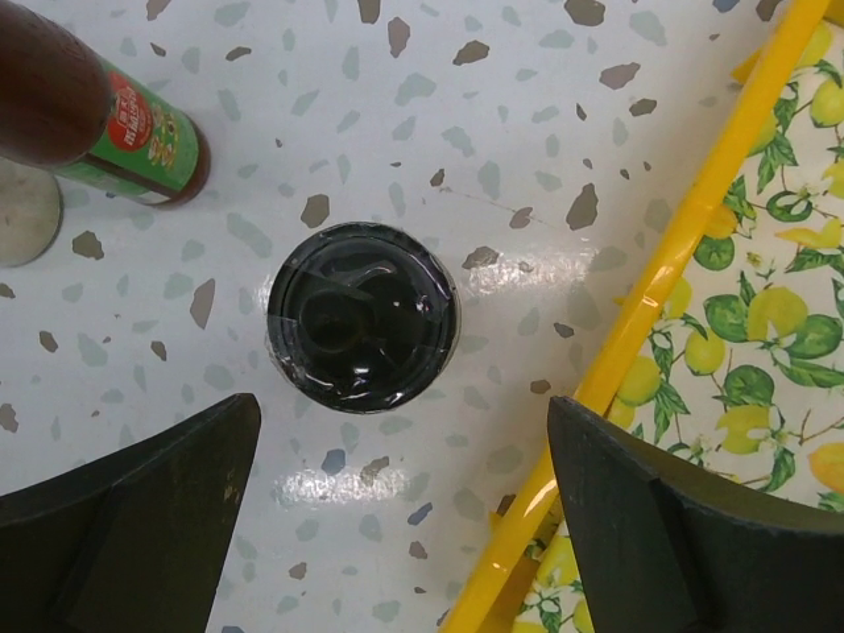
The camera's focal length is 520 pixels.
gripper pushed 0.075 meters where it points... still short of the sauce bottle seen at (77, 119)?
Yep.
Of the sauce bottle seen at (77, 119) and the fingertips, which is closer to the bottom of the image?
The fingertips.
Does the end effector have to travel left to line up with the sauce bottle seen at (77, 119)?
Yep.
